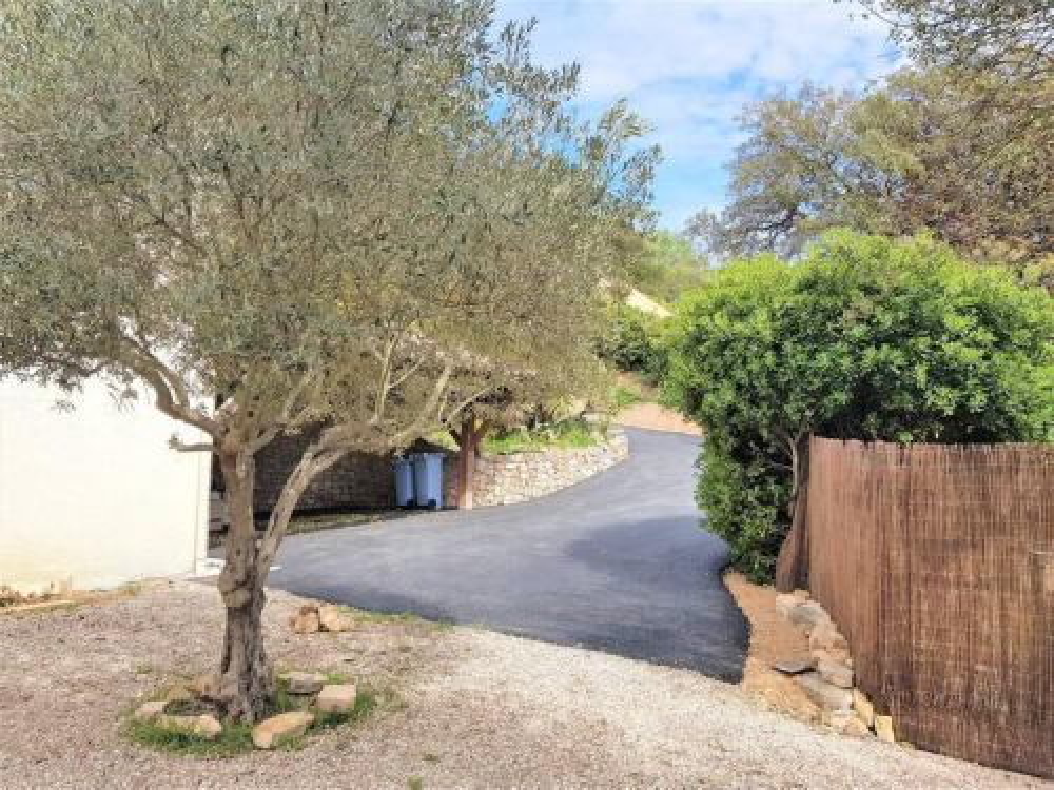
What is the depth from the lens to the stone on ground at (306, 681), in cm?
674.6
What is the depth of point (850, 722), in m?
6.609
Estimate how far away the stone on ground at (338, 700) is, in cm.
625.2
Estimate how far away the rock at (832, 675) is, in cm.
718.4
